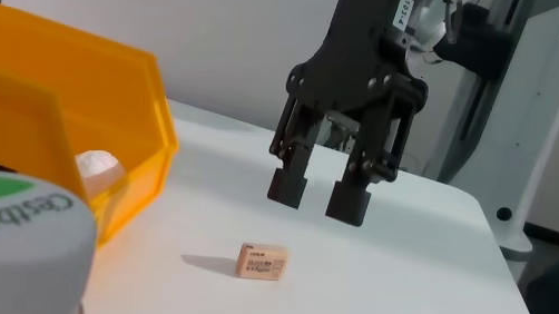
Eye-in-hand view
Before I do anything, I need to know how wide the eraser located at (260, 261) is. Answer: 2.4 centimeters.
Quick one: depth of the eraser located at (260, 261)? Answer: 46.0 centimeters.
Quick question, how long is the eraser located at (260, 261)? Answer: 3.4 centimeters.
